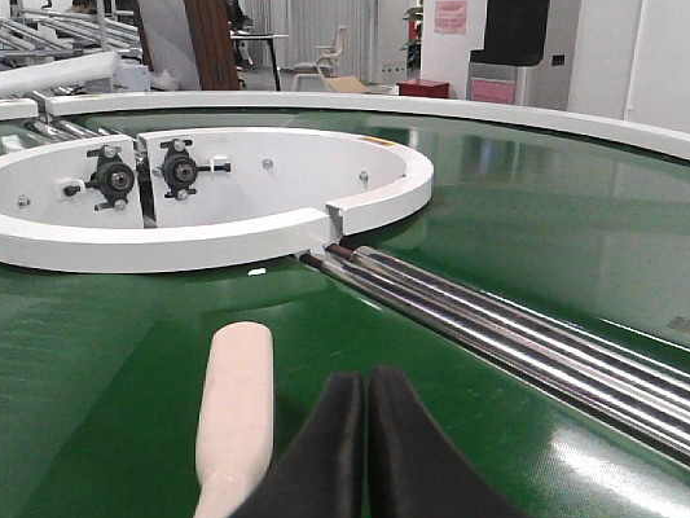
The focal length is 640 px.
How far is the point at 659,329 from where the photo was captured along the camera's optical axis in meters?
0.535

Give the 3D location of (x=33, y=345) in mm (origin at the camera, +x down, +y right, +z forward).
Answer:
(67, -242, 508)

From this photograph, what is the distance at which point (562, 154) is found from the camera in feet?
3.853

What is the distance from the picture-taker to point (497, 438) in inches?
15.64

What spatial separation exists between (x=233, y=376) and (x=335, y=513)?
29.6 centimetres

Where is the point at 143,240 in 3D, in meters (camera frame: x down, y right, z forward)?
(-0.018, -0.194, 0.622)

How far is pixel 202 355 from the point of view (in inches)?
19.43

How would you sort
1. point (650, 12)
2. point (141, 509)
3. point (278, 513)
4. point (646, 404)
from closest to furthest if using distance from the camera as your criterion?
1. point (278, 513)
2. point (141, 509)
3. point (646, 404)
4. point (650, 12)

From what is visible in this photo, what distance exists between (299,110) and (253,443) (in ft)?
4.781

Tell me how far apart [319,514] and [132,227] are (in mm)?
1097

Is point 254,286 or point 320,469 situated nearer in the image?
point 320,469

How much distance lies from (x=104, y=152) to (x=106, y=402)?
696 millimetres

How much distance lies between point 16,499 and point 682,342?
18.93 inches

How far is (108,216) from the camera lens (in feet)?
3.493

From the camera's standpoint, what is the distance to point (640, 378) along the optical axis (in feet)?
1.508

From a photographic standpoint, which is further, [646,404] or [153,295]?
[153,295]

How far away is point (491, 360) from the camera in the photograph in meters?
0.485

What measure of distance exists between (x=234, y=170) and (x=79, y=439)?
0.809 meters

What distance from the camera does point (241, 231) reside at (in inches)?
25.46

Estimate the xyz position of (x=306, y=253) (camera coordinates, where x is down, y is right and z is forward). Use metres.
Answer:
(-0.006, -0.042, 0.690)

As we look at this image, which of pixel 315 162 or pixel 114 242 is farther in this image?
pixel 315 162

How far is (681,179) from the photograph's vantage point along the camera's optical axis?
99.8 centimetres

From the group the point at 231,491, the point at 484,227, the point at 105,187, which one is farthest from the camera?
the point at 105,187
